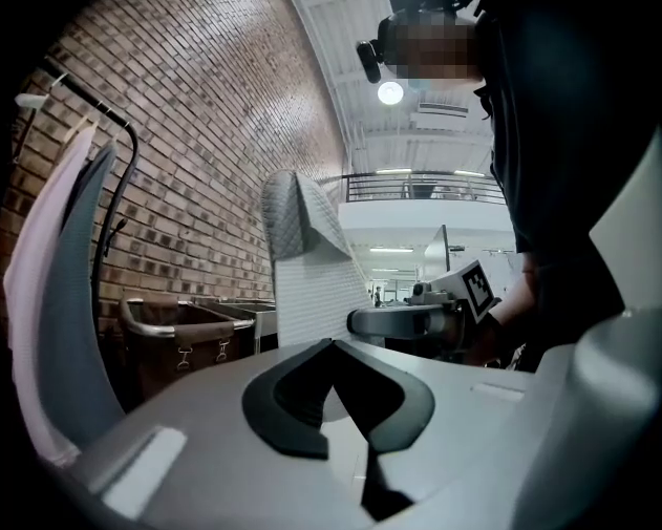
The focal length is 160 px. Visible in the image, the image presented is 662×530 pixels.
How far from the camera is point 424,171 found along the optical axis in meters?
3.147

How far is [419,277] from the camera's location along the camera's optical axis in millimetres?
3477

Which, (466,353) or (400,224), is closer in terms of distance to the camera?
(466,353)

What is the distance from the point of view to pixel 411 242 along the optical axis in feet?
11.708

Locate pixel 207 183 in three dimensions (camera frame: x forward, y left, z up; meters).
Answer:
(0.651, 0.647, 0.429)

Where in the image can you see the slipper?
(301, 260)

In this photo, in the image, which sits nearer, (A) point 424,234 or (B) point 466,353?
(B) point 466,353

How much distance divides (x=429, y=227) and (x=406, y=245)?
41.20 inches

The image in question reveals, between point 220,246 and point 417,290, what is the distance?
94.1 centimetres

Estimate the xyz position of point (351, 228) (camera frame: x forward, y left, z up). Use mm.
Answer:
(3174, -428, 753)

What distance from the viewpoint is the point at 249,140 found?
2.851 feet

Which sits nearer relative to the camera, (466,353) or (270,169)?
(466,353)

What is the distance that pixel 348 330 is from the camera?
15.7cm

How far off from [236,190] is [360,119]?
15.218 ft

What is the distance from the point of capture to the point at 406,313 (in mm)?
155

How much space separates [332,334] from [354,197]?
149.58 inches

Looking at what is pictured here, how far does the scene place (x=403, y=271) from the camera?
5.109 metres

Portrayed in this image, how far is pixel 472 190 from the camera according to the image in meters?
2.754
